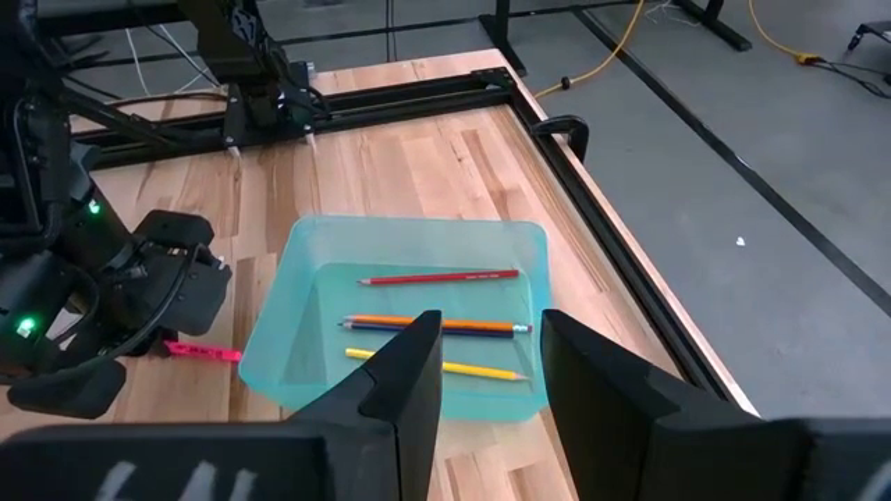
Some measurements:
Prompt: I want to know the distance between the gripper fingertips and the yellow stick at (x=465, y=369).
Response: The gap is 32.7 cm.

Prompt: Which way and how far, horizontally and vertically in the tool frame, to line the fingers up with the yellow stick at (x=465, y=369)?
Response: It's 0.2 cm left and 19.6 cm down.

